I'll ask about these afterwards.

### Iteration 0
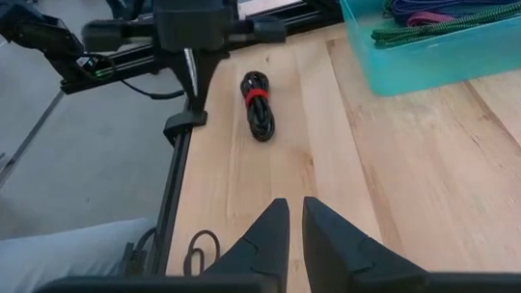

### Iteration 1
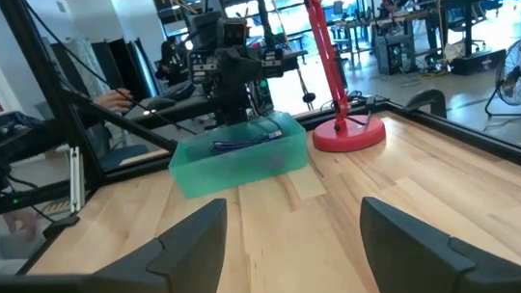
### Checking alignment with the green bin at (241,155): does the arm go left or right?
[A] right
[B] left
B

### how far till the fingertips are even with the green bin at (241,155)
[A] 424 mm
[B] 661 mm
A

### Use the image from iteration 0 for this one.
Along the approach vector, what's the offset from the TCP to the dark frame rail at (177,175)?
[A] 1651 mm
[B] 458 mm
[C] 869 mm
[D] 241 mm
D

